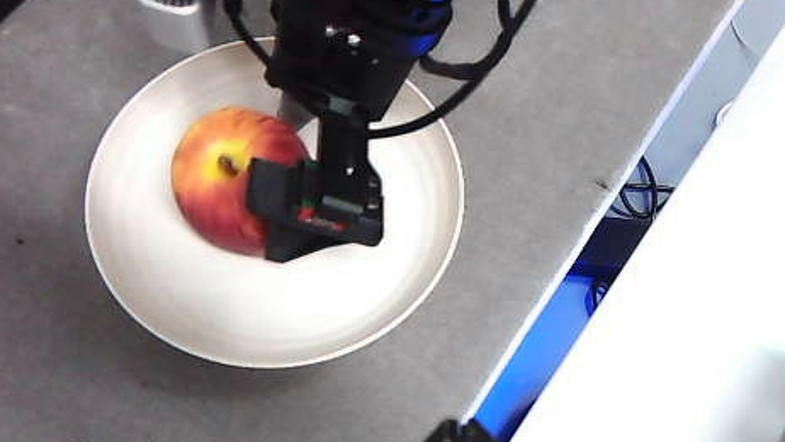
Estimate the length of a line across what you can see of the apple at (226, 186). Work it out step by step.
True size ≈ 7.0 cm
Edges: (204, 237), (259, 113)
Size in pixels = √((259 − 204)² + (237 − 113)²) = 136 px
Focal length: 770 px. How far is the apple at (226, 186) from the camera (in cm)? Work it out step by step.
Depth = focal length × true size / size in pixels = 770 × 7.0 / 136 = 39.6 cm
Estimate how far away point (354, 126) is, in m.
0.343
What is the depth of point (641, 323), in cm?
43.9
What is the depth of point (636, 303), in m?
0.444
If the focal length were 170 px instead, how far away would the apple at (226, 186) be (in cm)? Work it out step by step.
Depth = focal length × true size / size in pixels = 170 × 7.0 / 136 = 8.8 cm
